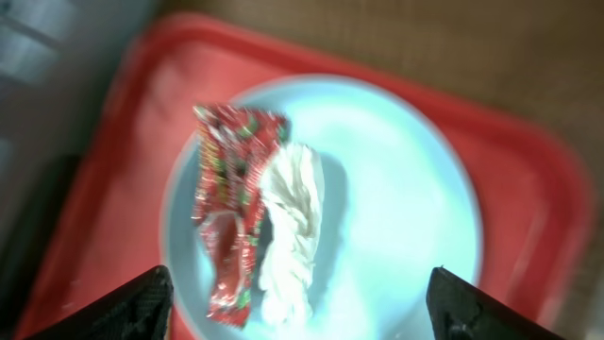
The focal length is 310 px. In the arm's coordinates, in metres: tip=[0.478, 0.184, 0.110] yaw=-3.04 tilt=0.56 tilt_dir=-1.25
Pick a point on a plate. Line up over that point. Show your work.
Plate: pixel (406, 190)
Going straight down, the gripper lands at: (322, 241)
Offset right in the image ≈ 0.054 m
Offset up in the image ≈ 0.033 m
Image right, in the arm's axes = (cos(yaw), sin(yaw)) = (cos(-3.04), sin(-3.04)) = (-0.995, -0.101)
Image up, in the arm's axes = (-sin(yaw), cos(yaw)) = (0.101, -0.995)
Move = offset right * image right + offset up * image up = 0.054 * (-0.995, -0.101) + 0.033 * (0.101, -0.995) = (-0.050, -0.038) m
Target = tip + move = (0.478, 0.184) + (-0.050, -0.038) = (0.428, 0.146) m
Distance to move = sqrt((-0.050)^2 + (-0.038)^2) = 0.063 m
Lined up before moving (within 0.02 m)? 0.063 >= 0.02, so no
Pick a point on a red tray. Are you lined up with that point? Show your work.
Red tray: pixel (539, 179)
Going straight down, the gripper lands at: (322, 241)
Offset right in the image ≈ 0.130 m
Offset up in the image ≈ 0.039 m
Image right, in the arm's axes = (cos(yaw), sin(yaw)) = (cos(-3.04), sin(-3.04)) = (-0.995, -0.101)
Image up, in the arm's axes = (-sin(yaw), cos(yaw)) = (0.101, -0.995)
Move = offset right * image right + offset up * image up = 0.130 * (-0.995, -0.101) + 0.039 * (0.101, -0.995) = (-0.125, -0.052) m
Target = tip + move = (0.478, 0.184) + (-0.125, -0.052) = (0.353, 0.132) m
Distance to move = sqrt((-0.125)^2 + (-0.052)^2) = 0.135 m
Lined up (within 0.02 m)? 0.135 >= 0.02, so no
